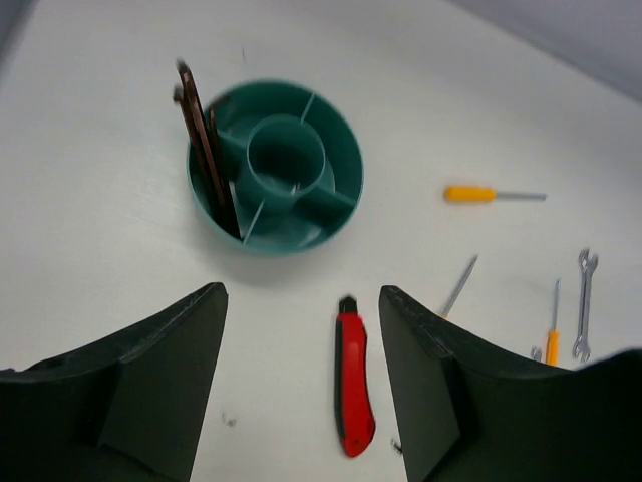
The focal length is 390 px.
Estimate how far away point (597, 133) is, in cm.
56.4
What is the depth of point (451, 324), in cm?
9.9
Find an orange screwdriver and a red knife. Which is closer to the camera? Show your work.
Orange screwdriver: at (492, 194), depth ~ 47.8 cm
Red knife: at (352, 387), depth ~ 39.4 cm
Comparison: 39.4 < 47.8
Closer to the camera: red knife
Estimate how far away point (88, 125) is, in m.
0.369
